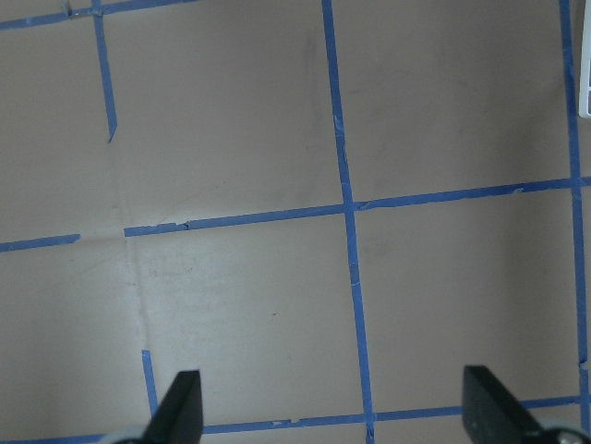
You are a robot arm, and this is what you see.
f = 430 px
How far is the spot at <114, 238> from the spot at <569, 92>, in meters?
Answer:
around 0.509 m
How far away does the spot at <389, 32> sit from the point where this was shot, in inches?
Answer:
around 17.5 in
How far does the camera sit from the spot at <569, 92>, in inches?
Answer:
around 17.3 in
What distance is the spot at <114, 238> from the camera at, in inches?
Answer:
around 19.0 in
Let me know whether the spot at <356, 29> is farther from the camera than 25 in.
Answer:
nope
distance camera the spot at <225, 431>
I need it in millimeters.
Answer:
around 499 mm
